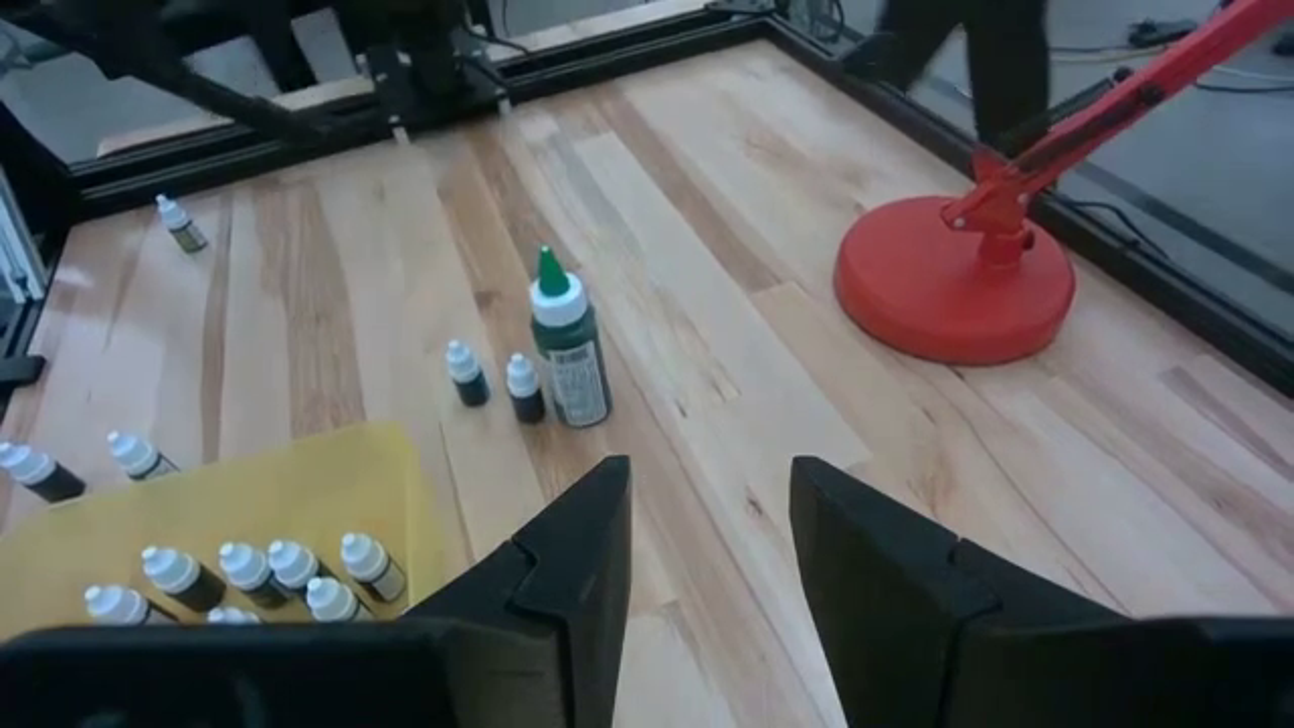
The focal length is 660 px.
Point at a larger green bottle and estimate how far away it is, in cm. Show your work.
Pixel: (563, 322)
Endpoints: (536, 342), (598, 330)
Size in pixels = sqrt((598 - 536)^2 + (342 - 330)^2) = 63 px
Physical size ≈ 3.3 cm
Depth = focal length * physical size / size in pixels = 660 * 3.3 / 63 = 34.6 cm
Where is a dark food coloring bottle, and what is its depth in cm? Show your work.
Pixel: (176, 575)
Endpoints: (142, 552), (219, 601)
Size in pixels = sqrt((219 - 142)^2 + (601 - 552)^2) = 91 px
Physical size ≈ 4.4 cm
Depth = focal length * physical size / size in pixels = 660 * 4.4 / 91 = 31.9 cm
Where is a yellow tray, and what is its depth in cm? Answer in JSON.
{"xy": [312, 492], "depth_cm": 33.1}
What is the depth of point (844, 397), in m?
0.394
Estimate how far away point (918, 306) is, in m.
0.403
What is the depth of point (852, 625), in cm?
8.1
